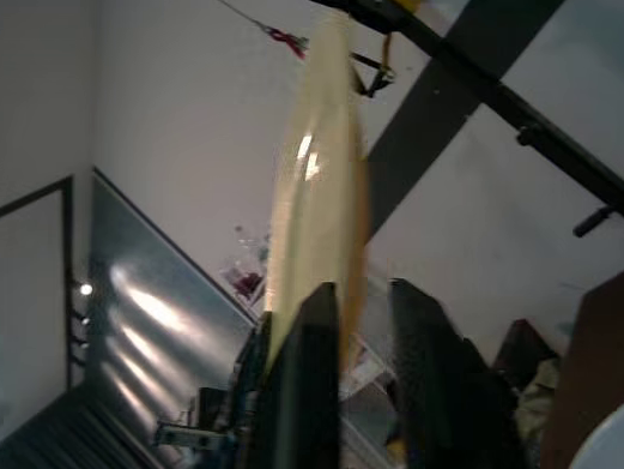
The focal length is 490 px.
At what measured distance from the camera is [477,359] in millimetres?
89

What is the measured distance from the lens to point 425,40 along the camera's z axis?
1.285 metres

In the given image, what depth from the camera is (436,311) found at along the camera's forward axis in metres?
0.098

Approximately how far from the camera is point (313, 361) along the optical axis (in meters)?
0.080

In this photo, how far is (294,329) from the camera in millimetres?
89

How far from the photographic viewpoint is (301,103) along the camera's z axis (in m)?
0.208

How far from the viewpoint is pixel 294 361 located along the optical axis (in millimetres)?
80

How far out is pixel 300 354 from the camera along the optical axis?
81 millimetres
